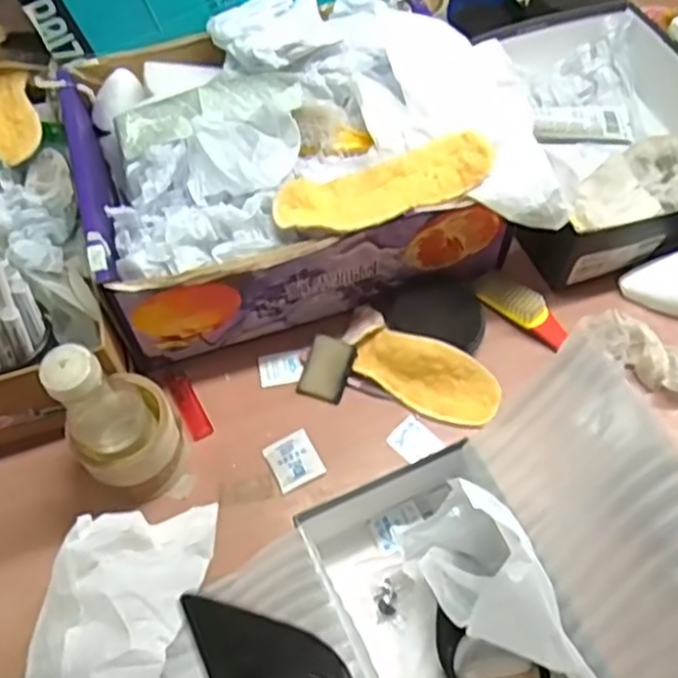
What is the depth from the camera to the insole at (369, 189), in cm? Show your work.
Opposite edges: (273, 220), (494, 156)
Physical span across the view ~ 20.7 cm
Span in pixels = sqrt((494 - 273)**2 + (220 - 156)**2) = 230 px
Focal length ~ 720 px
Distance = focal length * physical span / span in pixels = 720 * 20.7 / 230 = 64.8 cm
